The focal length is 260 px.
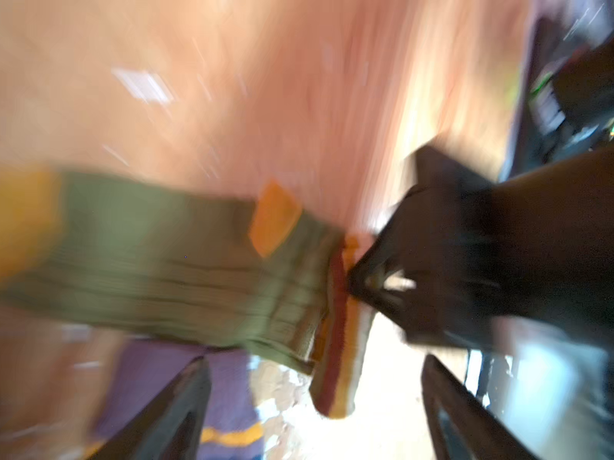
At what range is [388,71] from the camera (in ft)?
0.714

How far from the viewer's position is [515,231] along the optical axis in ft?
0.255

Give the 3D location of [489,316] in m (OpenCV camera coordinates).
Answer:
(0.053, 0.023, 0.074)

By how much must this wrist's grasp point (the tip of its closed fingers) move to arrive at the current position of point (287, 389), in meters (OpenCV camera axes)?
(-0.014, 0.053, 0.083)

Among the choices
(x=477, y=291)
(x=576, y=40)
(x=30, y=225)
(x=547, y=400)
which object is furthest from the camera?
(x=576, y=40)

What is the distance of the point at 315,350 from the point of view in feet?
0.568

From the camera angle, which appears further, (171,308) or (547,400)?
(547,400)

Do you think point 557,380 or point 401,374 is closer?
point 401,374

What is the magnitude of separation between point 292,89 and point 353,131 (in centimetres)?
5.7

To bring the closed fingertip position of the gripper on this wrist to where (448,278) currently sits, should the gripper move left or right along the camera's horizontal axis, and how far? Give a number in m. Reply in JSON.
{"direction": "right", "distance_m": 0.038}

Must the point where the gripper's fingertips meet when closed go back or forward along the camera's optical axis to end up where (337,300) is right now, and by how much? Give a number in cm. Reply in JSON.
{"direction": "forward", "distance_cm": 7.2}

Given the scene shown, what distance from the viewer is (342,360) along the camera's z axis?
15.1 centimetres

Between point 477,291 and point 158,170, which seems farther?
point 158,170

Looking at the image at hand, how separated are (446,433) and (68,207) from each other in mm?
222

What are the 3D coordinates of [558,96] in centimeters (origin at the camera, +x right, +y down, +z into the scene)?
(22.4, -11.1, 22.1)

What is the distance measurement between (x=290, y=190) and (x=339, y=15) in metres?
0.151

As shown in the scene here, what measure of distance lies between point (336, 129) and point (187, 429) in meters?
0.190

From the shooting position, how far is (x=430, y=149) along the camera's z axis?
90mm

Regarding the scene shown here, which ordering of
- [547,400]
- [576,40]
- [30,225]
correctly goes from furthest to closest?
[576,40] → [547,400] → [30,225]

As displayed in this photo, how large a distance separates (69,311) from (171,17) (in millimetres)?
199

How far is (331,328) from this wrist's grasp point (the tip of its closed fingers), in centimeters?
7.0

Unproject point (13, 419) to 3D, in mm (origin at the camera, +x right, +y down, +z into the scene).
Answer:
(-164, 99, 151)

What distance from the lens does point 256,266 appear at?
0.177m

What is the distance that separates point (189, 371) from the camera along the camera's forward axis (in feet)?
0.276

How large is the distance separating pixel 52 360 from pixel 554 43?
1.583 feet

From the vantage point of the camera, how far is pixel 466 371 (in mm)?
208

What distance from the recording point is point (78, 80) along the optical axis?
17.3cm
